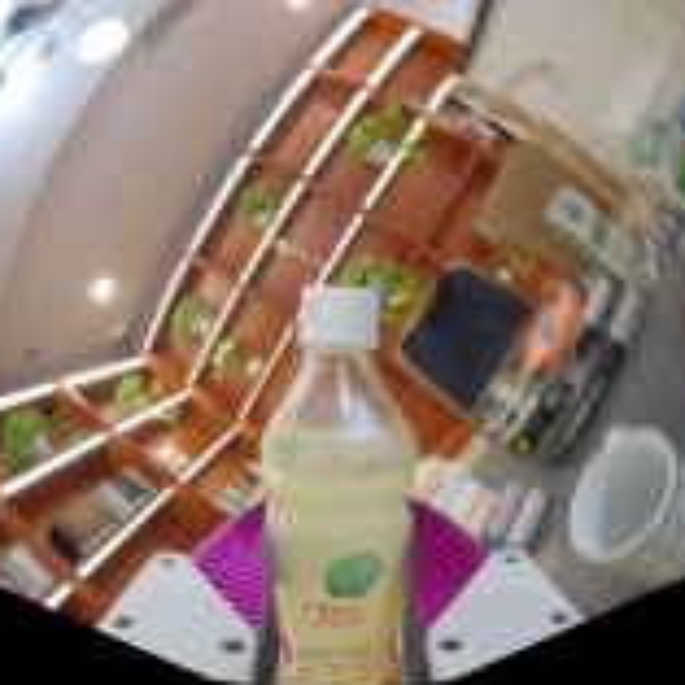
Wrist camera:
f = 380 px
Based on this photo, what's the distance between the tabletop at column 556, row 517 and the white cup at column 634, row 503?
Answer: 15.0 cm
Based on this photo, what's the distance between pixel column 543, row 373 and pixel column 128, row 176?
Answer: 202.3 cm
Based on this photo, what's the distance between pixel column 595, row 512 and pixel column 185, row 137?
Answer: 233.3 cm
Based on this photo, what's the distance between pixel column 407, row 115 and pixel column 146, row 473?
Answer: 262.2 cm
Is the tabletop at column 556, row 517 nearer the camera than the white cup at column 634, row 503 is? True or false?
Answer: false
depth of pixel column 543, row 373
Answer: 40.6 cm
